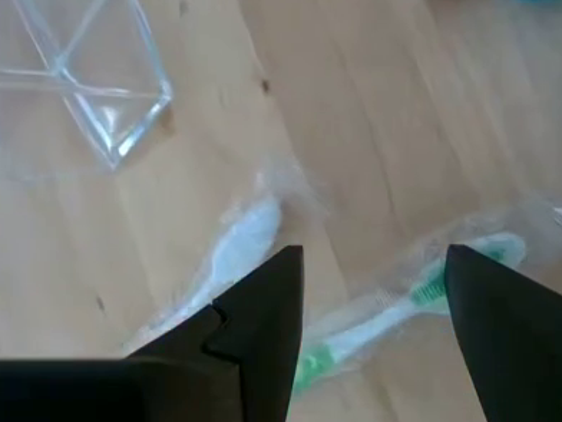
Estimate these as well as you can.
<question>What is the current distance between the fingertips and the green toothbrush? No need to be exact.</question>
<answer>Approx. 0.04 metres.</answer>
